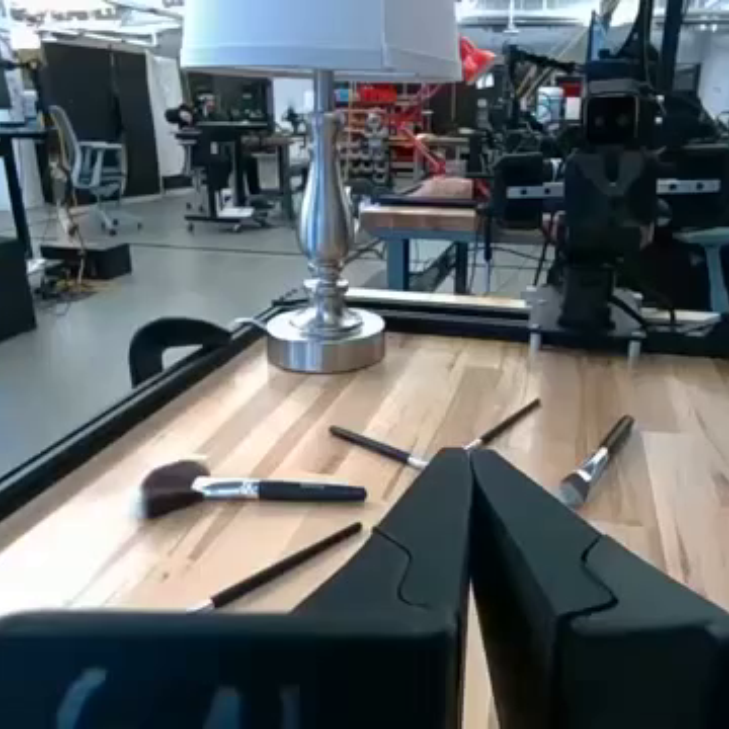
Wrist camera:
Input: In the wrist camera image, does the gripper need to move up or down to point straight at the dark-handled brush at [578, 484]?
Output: Down
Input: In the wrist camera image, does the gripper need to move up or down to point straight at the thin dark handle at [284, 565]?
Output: Down
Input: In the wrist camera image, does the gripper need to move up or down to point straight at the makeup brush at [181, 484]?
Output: Down
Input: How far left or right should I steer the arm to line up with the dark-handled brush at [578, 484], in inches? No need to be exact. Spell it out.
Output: Right four inches
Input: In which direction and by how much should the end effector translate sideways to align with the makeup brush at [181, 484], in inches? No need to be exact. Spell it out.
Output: Left six inches
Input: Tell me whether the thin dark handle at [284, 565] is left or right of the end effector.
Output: Left
